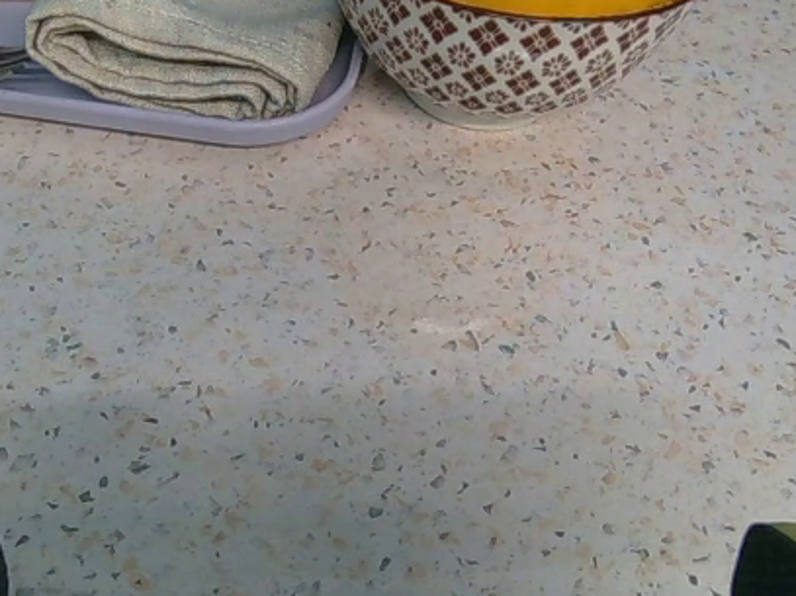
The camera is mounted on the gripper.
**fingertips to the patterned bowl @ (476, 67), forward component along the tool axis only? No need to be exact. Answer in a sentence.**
Moving straight along its axis, the tool tip reaches the level of the patterned bowl after 133mm.

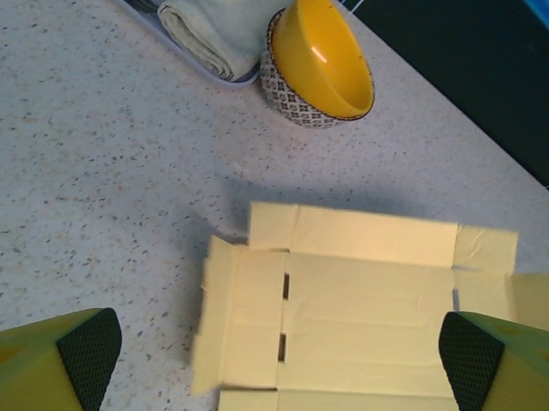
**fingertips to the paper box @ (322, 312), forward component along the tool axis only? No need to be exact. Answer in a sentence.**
Moving straight along its axis, the tool tip reaches the level of the paper box after 128mm.

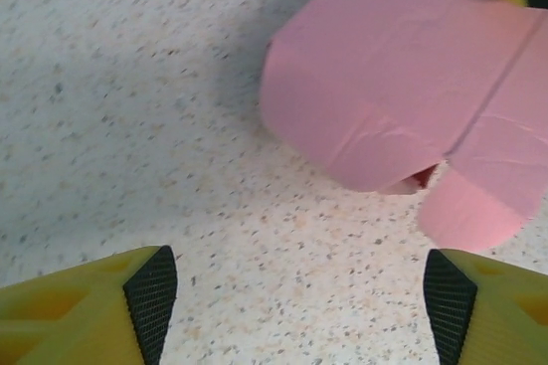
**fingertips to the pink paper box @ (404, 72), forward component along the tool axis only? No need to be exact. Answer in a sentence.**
Moving straight along its axis, the tool tip reaches the level of the pink paper box after 111mm.

